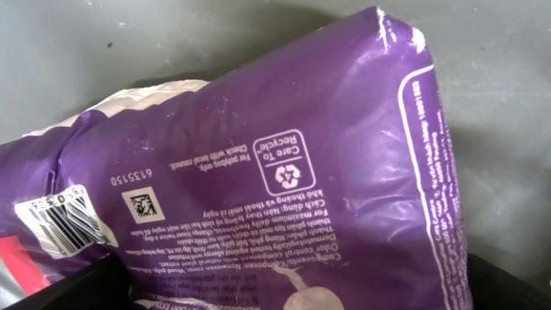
[request] Give me the direct distance from the surface at column 302, row 226 to the surface at column 30, row 153. I need it in inches. Number only.
[reply] 3.1
[request] When you look at this photo, can you tell me which of the two, the surface at column 209, row 217 or the surface at column 495, row 27, is positioned farther away from the camera that took it?
[reply] surface at column 495, row 27
[request] Depth-wise, the surface at column 83, row 16 or the surface at column 291, row 278: which comes first?
[reply] surface at column 291, row 278
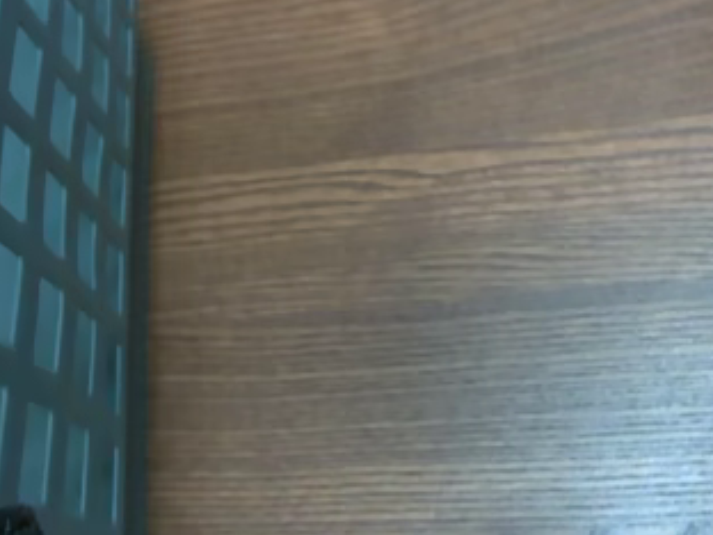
[request] Give me the direct distance from the surface at column 174, row 483 to the surface at column 446, row 122. I need it in inches. Number only.
[reply] 7.4
[request] Depth-wise, the surface at column 611, row 106 or the surface at column 53, row 268: which comes first?
[reply] surface at column 53, row 268
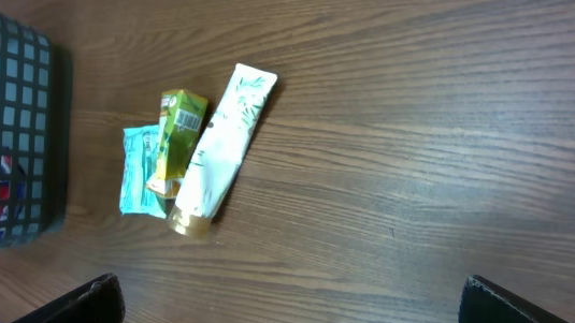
[request] Give me the direct distance from the surface at column 523, row 180 to the surface at column 274, row 4. I need it in inches. Number only.
[reply] 13.1
[request] Depth-wise, the surface at column 85, row 91 or the surface at column 274, row 4: which comes first?
[reply] surface at column 274, row 4
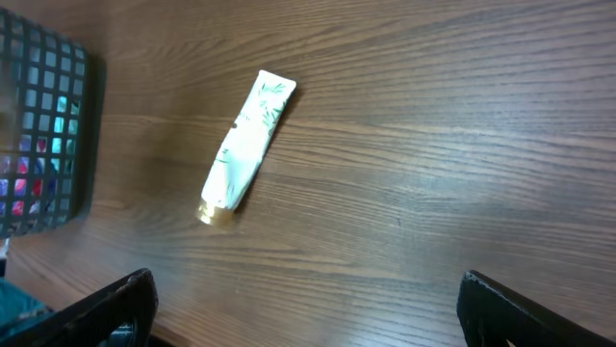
[request] Give me the direct distance from the surface at column 396, row 280 to the surface at column 462, row 225. I need it in inches. Number only.
[reply] 3.6
[request] Depth-wise, the surface at column 276, row 115 or the surface at column 462, row 225: which comes first?
[reply] surface at column 462, row 225
